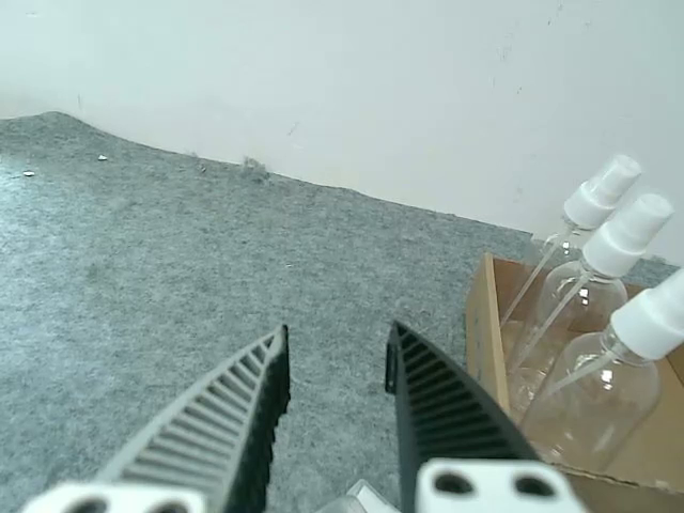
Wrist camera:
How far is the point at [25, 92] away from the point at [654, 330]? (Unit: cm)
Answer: About 74.9 centimetres.
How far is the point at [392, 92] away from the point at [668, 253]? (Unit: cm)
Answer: About 36.7 centimetres.
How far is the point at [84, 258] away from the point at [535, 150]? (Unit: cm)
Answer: About 46.2 centimetres.
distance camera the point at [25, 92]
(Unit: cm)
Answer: About 64.2 centimetres.
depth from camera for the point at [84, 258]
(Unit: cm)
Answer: About 42.3 centimetres.
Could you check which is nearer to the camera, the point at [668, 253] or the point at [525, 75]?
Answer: The point at [525, 75].
